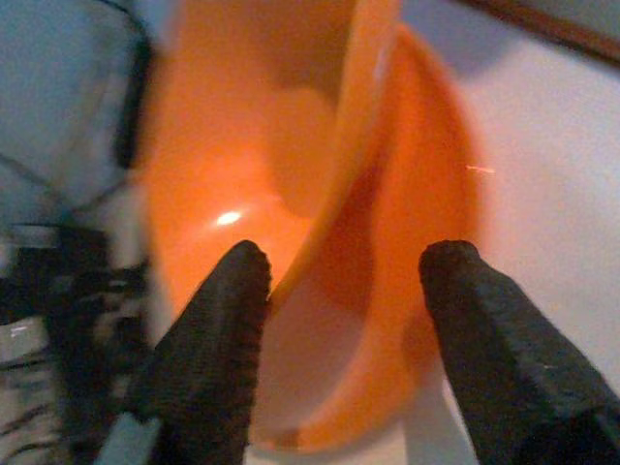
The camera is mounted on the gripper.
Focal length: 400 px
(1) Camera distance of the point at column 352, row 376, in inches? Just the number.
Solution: 6.1
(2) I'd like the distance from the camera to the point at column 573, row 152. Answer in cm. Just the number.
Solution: 11.5
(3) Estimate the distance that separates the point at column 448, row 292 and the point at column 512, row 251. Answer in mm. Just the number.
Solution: 54
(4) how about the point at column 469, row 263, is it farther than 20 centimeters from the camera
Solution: nope
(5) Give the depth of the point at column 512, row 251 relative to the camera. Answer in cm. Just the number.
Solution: 12.5
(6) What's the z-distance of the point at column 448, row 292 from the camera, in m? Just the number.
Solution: 0.084
